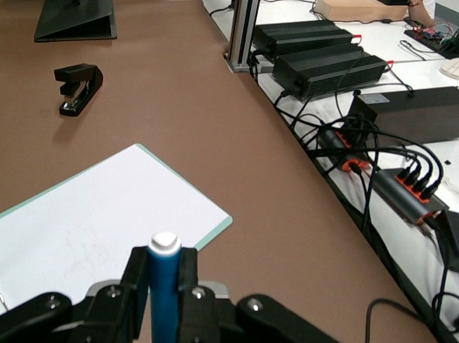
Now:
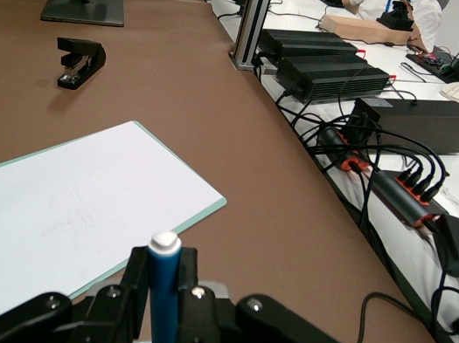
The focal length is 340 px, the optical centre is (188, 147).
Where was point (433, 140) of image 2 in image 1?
[432, 129]
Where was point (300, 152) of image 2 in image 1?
[301, 157]
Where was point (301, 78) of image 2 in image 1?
[297, 77]
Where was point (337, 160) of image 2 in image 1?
[338, 162]
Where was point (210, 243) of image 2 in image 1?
[219, 265]
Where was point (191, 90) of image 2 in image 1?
[190, 102]
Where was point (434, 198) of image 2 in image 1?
[435, 193]
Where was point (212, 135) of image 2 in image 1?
[214, 150]
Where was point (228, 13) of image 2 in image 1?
[220, 8]
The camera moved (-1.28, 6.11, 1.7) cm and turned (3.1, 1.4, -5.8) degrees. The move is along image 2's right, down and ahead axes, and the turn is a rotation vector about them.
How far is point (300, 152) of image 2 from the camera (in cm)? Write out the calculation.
In image 1: (301, 157)
Lens distortion: small
Corrected for the turn = (301, 157) rotated by (-3.1, -1.4, 5.8) degrees = (290, 186)
Disparity in y = 186 − 152 = 34 px
Pixels from centre = 186 − 147 = 39 px
Depth = (focal length × move down − pixels from centre × move ahead) ÷ disparity = (340 × 6.11 − 39 × 1.7) ÷ 34 = (2077.4 − 66.3) ÷ 34 = 2011.1 ÷ 34 = 59.1 cm
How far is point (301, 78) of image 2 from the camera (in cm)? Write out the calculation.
In image 1: (297, 77)
Lens distortion: small
Corrected for the turn = (297, 77) rotated by (-3.1, -1.4, 5.8) degrees = (292, 107)
Disparity in y = 107 − 78 = 29 px
Pixels from centre = 107 − 147 = -40 px
Depth = (focal length × move down − pixels from centre × move ahead) ÷ disparity = (340 × 6.11 − (-40) × 1.7) ÷ 29 = (2077.4 − (-68)) ÷ 29 = 2145.4 ÷ 29 = 74.0 cm
